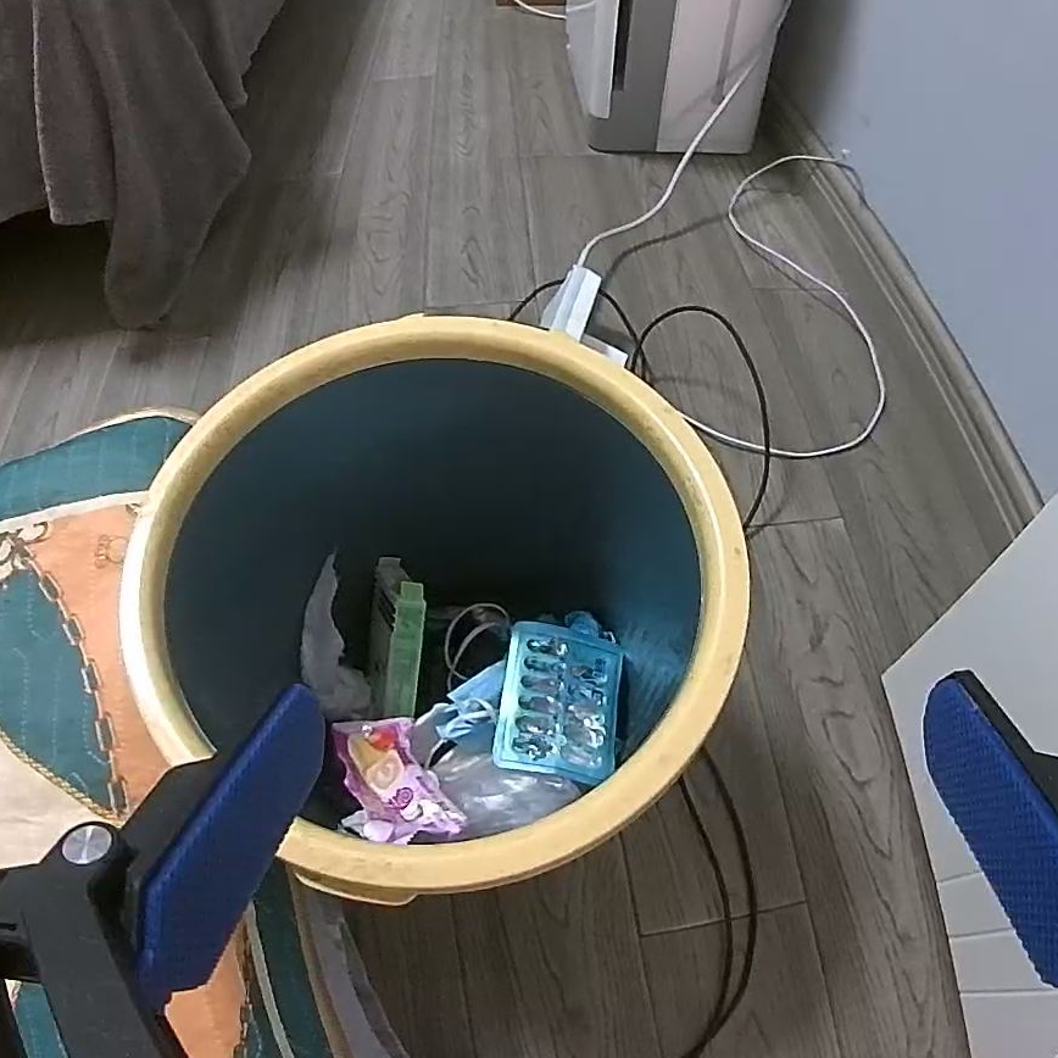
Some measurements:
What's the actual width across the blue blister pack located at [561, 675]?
I'd say 0.067m.

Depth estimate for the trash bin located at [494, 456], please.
Approximately 0.391m.

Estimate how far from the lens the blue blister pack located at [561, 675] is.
Depth: 0.418m.

